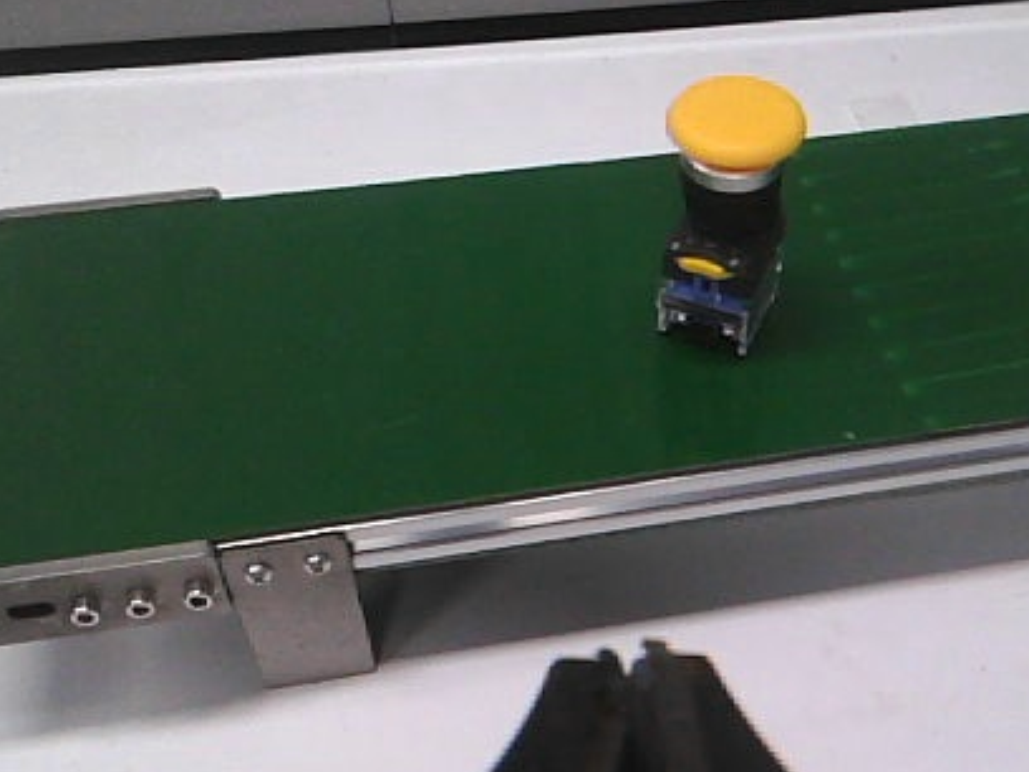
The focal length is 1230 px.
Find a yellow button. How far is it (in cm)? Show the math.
Location: (740, 124)
Endpoints: (669, 123), (805, 123)
Apparent size = 805 - 669 = 136 px
Actual size ≈ 3.7 cm
Depth = focal length × actual size / apparent size = 1230 × 3.7 / 136 = 33.5 cm
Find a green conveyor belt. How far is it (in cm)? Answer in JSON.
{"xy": [235, 369], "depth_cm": 37.3}
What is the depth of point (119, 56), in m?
0.599
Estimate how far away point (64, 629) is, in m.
0.331
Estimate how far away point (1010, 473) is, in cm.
37.6
